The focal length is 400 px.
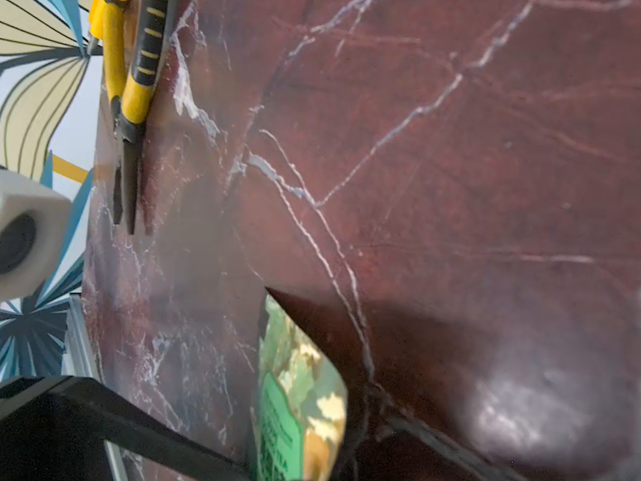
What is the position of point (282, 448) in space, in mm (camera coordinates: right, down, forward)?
(-11, 57, 114)

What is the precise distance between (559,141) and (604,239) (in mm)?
18

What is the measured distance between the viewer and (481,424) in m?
0.080

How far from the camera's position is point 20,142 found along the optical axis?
41.7cm

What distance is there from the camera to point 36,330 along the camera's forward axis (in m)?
0.490

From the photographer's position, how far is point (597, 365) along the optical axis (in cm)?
6.6

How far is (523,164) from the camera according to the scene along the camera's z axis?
78 millimetres

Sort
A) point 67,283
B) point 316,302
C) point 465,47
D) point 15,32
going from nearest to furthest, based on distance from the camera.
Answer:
point 465,47
point 316,302
point 15,32
point 67,283

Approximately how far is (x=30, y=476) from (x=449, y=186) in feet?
0.523

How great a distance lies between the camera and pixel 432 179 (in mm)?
93

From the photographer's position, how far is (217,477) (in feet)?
0.456

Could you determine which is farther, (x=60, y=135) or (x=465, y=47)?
(x=60, y=135)

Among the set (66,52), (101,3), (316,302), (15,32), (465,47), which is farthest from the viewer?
(66,52)

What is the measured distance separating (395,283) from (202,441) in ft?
0.438

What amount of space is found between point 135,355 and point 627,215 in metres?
0.280

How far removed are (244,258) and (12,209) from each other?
7.7cm

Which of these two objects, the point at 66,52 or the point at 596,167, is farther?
the point at 66,52

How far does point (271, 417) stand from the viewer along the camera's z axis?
0.124m

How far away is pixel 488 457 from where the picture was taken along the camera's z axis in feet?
0.257

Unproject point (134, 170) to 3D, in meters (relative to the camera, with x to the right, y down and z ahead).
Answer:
(-0.124, -0.043, 0.270)

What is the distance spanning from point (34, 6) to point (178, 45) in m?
0.280

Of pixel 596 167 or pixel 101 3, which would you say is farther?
pixel 101 3

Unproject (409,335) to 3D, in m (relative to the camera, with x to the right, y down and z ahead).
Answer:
(0.021, 0.021, 0.095)
